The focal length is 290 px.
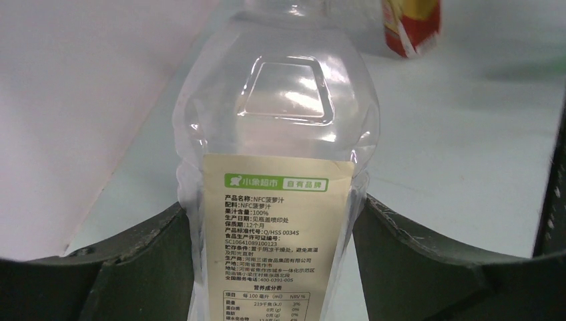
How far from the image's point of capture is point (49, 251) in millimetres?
578

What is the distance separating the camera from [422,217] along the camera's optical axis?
31.9 centimetres

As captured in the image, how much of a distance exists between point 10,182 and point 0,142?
73 millimetres

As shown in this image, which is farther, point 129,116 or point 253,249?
point 129,116

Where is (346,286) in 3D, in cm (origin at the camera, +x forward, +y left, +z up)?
(32.2, -7.0, -14.1)

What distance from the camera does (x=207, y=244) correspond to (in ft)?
0.353

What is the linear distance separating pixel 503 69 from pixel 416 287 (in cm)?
39.0

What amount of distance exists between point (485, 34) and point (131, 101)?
0.669 metres

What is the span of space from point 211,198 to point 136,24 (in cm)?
67.2

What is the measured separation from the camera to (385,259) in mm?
94

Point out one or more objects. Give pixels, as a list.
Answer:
- bottle [280,134]

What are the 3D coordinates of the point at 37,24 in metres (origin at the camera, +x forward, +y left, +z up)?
(0.493, 0.428, 0.236)

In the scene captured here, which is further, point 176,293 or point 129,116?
point 129,116

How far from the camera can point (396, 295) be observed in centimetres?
8.5

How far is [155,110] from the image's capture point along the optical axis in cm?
65.9

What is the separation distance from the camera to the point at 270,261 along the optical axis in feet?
0.366

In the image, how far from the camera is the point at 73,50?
54.0 cm
